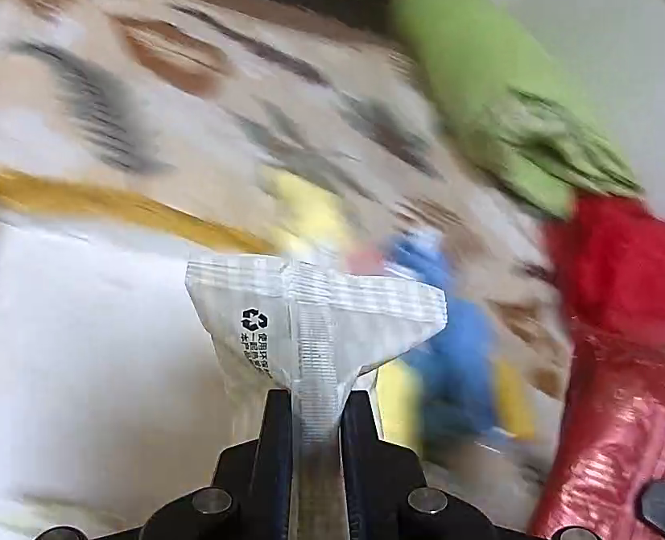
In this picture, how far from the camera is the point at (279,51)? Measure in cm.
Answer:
Roughly 59.9 centimeters.
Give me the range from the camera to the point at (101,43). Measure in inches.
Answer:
Roughly 16.2 inches.
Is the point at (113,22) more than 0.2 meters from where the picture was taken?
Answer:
Yes.
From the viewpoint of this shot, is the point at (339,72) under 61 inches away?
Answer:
Yes.
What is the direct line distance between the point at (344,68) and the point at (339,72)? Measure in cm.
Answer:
Roughly 2.1 centimeters.
